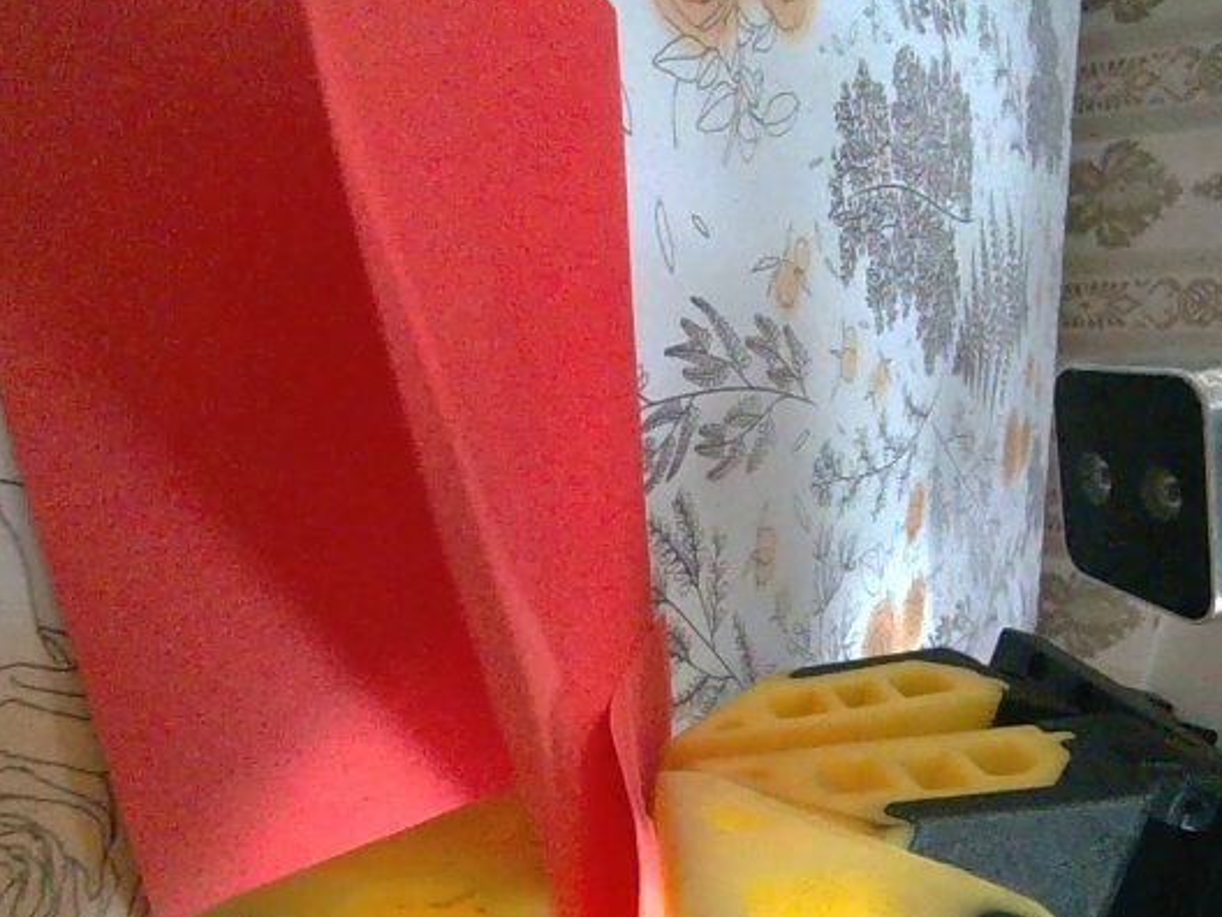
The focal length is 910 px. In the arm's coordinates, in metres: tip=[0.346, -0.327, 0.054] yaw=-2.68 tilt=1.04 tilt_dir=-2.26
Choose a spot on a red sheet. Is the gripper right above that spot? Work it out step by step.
Red sheet: at (264, 397)
Spot straight below the gripper: (384, 755)
Gap right in the image ≈ -0.016 m
Gap up in the image ≈ 0.045 m
Image right, in the arm's axes = (cos(yaw), sin(yaw)) = (cos(-2.68), sin(-2.68)) = (-0.895, -0.445)
Image up, in the arm's axes = (-sin(yaw), cos(yaw)) = (0.445, -0.895)
Move = gap right × image right + gap up × image up = -0.016 × (-0.895, -0.445) + 0.045 × (0.445, -0.895) = (0.034, -0.033) m
Goal = tip + move = (0.346, -0.327) + (0.034, -0.033) = (0.380, -0.360) m
Length of the move = √(0.034² + (-0.033)²) = 0.047 m
Lined up (within 0.02 m)? 0.047 ≥ 0.02, so no
